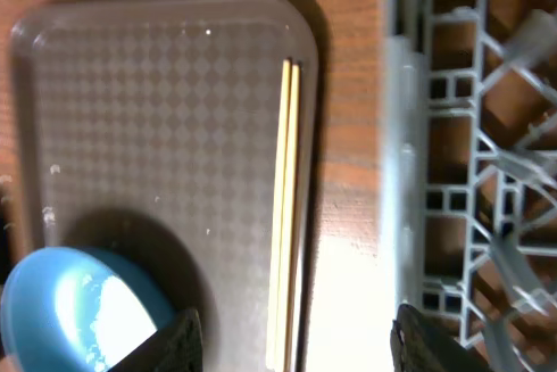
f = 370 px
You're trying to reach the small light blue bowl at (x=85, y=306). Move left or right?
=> Relative to my fingers, the small light blue bowl at (x=85, y=306) is on my left.
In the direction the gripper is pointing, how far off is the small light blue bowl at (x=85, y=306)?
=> For the fingertips to be even with the small light blue bowl at (x=85, y=306), the arm must advance 22.3 centimetres.
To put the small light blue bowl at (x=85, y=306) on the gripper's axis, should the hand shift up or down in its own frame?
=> To aim directly at the small light blue bowl at (x=85, y=306), the end effector must shift, in its own frame, down.
